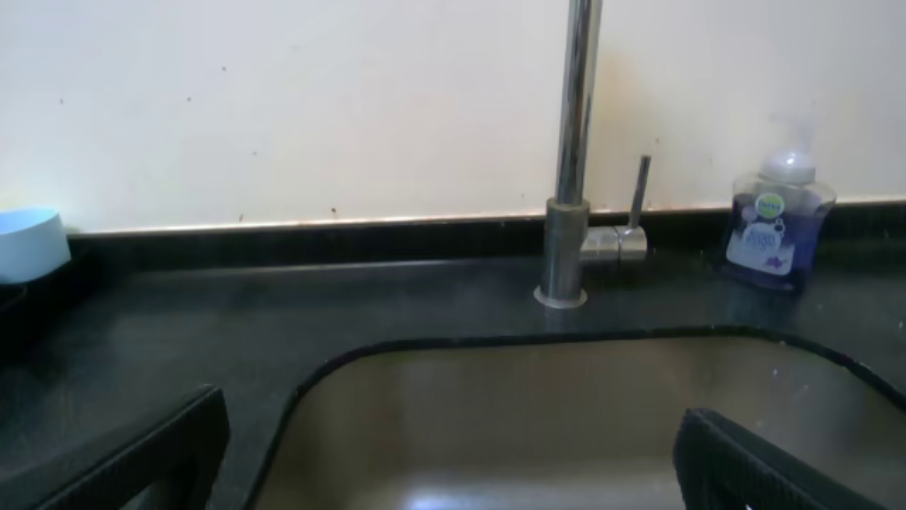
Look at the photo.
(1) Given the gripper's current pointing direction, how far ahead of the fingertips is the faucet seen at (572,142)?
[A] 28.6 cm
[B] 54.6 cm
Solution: [A] 28.6 cm
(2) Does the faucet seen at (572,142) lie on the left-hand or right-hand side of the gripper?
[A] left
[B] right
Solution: [B] right
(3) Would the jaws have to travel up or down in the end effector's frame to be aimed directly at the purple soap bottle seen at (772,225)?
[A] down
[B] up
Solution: [A] down
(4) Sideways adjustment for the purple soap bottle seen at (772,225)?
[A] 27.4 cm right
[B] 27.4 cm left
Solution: [A] 27.4 cm right
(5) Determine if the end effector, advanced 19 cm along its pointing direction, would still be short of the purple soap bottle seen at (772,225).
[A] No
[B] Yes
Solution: [B] Yes
